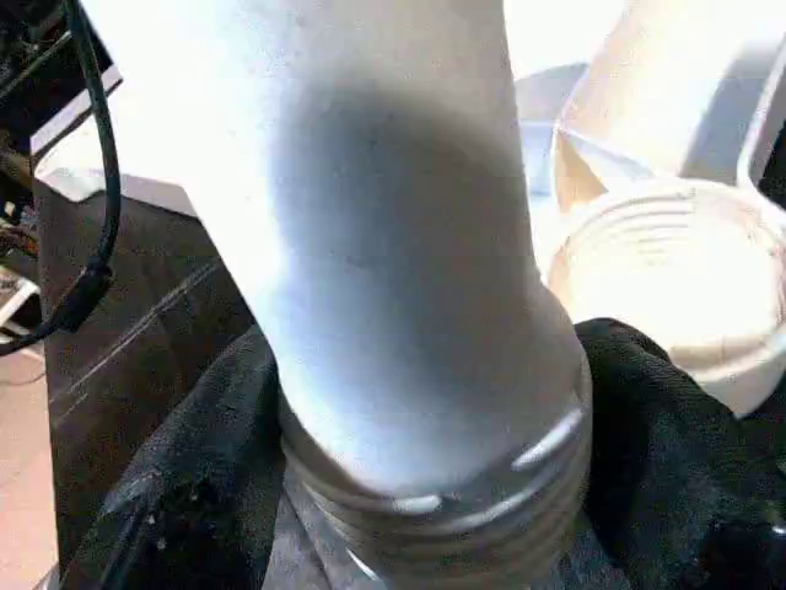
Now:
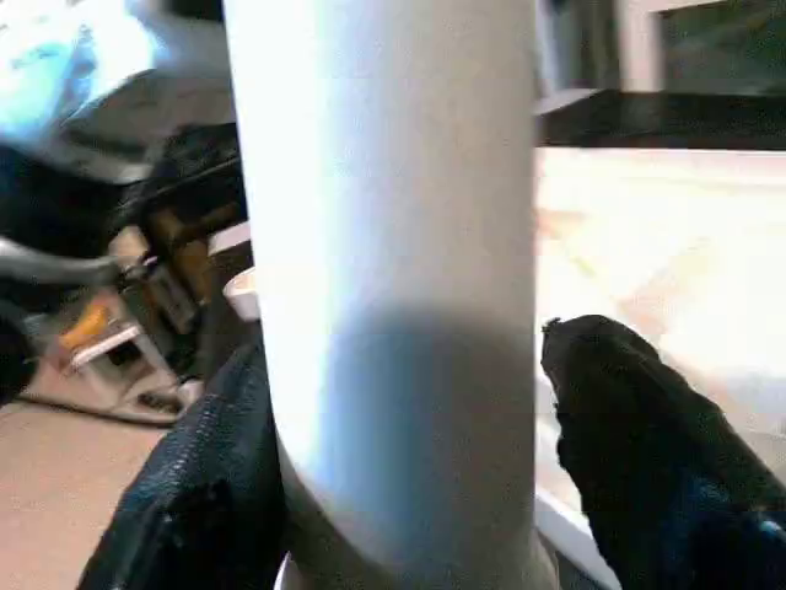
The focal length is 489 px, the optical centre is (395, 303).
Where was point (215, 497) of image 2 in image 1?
on the gripper
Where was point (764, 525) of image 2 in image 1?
on the gripper
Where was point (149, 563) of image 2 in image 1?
on the gripper
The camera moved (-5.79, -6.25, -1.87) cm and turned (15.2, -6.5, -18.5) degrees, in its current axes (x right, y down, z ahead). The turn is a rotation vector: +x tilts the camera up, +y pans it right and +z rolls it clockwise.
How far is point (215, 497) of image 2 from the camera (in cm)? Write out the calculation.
In image 1: it moves with the camera, so can't triangulate
Depth ≈ 6.1 cm
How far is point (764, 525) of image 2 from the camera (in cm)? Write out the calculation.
In image 1: it moves with the camera, so can't triangulate
Depth ≈ 5.5 cm
